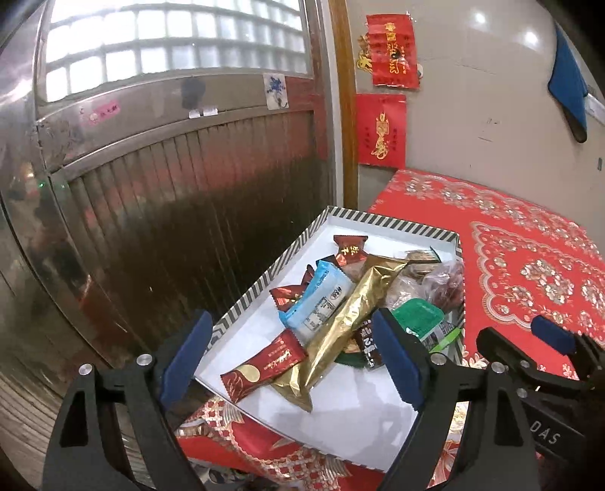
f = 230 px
Estimate the camera's range to the spot at 445,405.
[1] 0.04 meters
[2] 0.07 meters
Answer:
[1]
Which one is less deep in the scene, the spot at 360,279 or the spot at 200,354?
[1] the spot at 360,279
[2] the spot at 200,354
Answer:
[2]
closer to camera: the spot at 101,309 or the spot at 342,138?
[1] the spot at 342,138
[2] the spot at 101,309
Answer:
[2]
